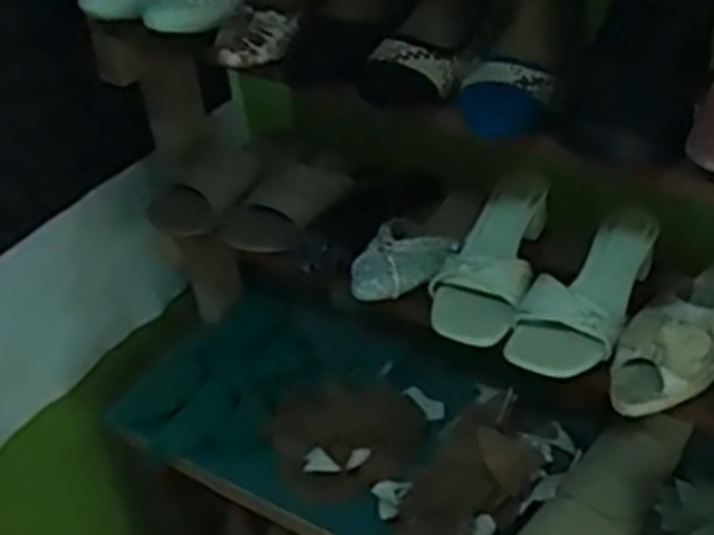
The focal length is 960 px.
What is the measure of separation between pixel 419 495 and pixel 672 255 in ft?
1.300

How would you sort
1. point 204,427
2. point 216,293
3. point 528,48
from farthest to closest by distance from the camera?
point 216,293 > point 204,427 > point 528,48

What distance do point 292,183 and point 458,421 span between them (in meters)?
0.341

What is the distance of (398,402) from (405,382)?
0.026 metres

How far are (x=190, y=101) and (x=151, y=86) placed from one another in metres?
0.101

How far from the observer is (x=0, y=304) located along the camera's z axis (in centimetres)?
107.7

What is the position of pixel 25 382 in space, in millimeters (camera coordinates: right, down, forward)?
(-378, 130, 1147)

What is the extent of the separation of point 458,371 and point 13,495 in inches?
21.25

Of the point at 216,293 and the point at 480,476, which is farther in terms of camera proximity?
the point at 216,293

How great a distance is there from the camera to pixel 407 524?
41.16 inches

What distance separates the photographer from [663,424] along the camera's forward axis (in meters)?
1.067

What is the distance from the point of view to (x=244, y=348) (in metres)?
1.249

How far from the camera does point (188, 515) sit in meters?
1.391

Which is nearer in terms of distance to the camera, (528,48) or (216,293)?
(528,48)

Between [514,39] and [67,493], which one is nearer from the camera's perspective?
[514,39]

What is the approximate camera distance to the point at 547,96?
0.752 metres

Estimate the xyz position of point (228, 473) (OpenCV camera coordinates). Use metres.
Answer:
(-0.148, 0.240, 1.158)

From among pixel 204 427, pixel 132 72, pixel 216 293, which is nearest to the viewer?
pixel 132 72

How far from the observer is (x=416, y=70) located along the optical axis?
76.5 cm

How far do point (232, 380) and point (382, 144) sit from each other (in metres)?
0.333

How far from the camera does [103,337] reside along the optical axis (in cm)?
122.8

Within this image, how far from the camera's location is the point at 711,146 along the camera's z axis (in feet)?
2.281

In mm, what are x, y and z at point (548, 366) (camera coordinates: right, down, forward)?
(176, 91, 880)
